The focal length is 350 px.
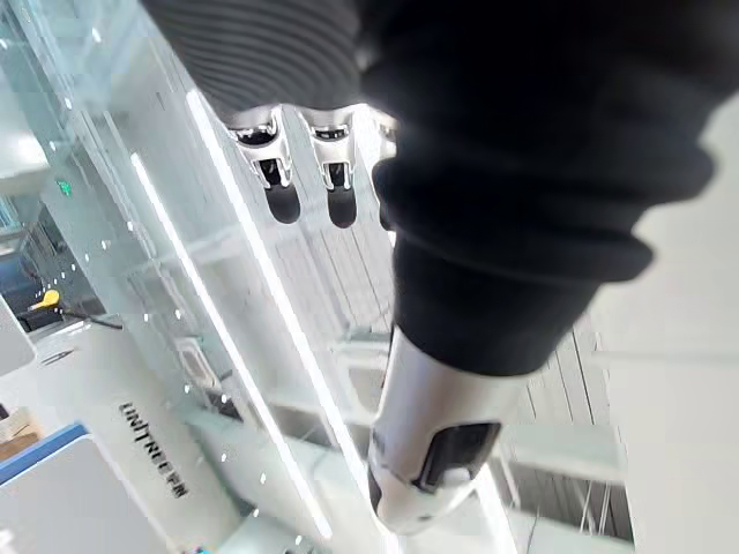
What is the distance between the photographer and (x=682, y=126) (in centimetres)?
4.5

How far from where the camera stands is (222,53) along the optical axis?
2.21 inches

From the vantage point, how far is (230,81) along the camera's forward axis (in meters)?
0.06

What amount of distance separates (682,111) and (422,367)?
0.172 ft

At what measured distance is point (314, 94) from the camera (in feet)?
0.20

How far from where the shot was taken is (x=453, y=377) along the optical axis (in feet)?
0.20

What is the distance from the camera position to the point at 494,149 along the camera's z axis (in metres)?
0.05

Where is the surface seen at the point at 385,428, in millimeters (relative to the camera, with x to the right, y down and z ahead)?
(1, 40, 98)

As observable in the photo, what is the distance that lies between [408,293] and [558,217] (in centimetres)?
2.6

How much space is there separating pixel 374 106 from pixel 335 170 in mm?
86

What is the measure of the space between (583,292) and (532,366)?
1.6 centimetres

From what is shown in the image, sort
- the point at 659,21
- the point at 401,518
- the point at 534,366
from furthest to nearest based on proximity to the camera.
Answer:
the point at 401,518
the point at 534,366
the point at 659,21

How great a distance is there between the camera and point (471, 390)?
0.206 ft

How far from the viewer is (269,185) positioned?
0.15 metres

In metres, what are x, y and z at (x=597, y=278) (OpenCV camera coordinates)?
(0.032, -0.001, 0.053)

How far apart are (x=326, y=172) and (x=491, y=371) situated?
0.345 ft

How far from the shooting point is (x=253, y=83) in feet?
0.20

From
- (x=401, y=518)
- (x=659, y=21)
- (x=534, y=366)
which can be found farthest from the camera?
(x=401, y=518)

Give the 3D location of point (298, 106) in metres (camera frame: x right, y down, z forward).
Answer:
(-0.016, -0.036, 0.071)

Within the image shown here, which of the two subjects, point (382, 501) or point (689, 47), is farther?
point (382, 501)

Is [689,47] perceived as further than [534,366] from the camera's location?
No

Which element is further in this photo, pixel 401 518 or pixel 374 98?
pixel 401 518
